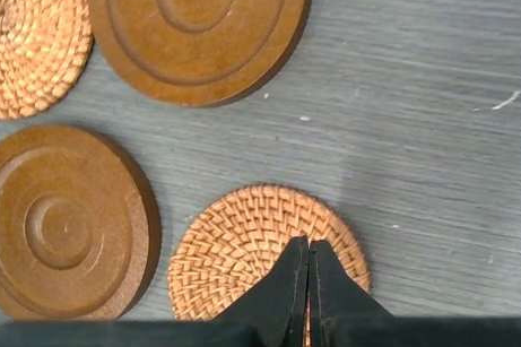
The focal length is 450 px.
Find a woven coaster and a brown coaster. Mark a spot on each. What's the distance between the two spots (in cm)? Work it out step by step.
Woven coaster: at (232, 245), depth ~ 21.1 cm
Brown coaster: at (63, 219), depth ~ 22.9 cm
Offset across the image ~ 9.2 cm
Depth offset = 22.9 - 21.1 = 1.8 cm
Straight-line distance = sqrt(offset across the image**2 + depth offset**2) = sqrt(9.2**2 + 1.8**2) = 9.4 cm
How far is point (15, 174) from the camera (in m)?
0.23
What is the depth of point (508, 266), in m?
0.19
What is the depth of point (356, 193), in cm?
20.3
